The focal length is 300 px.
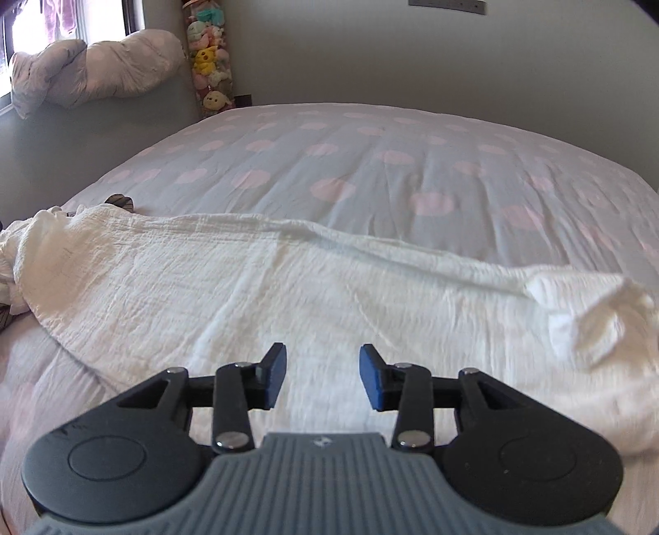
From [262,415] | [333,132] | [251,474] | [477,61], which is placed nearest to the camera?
[251,474]

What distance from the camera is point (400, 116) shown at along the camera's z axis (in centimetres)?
82.3

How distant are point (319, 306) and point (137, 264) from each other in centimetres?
25.5

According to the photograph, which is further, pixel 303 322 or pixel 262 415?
pixel 303 322

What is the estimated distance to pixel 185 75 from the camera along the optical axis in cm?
158.9

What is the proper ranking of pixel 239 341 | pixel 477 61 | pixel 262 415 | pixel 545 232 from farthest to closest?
pixel 477 61, pixel 545 232, pixel 239 341, pixel 262 415

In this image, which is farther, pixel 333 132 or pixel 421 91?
pixel 421 91

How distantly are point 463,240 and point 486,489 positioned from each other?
14.09 inches

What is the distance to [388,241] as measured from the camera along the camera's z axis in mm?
356

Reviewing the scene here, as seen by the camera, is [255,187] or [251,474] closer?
[251,474]

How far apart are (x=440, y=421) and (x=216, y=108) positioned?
215.9cm

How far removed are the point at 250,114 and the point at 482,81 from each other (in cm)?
126.4

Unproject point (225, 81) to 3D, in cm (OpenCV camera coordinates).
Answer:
(-66.6, -130.1, 169.7)

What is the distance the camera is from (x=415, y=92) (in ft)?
4.80

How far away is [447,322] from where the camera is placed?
269 mm

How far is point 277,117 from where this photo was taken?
0.86 m

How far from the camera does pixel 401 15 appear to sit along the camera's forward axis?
118.7 cm

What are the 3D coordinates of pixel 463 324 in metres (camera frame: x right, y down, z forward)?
(0.130, 0.048, 0.264)

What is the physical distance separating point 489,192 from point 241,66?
1.96 m

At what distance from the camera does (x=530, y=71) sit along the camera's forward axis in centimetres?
110.0

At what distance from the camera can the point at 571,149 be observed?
698 mm

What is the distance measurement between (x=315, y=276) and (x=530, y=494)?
0.29 meters

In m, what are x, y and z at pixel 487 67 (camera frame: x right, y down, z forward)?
(0.880, -1.115, 1.203)
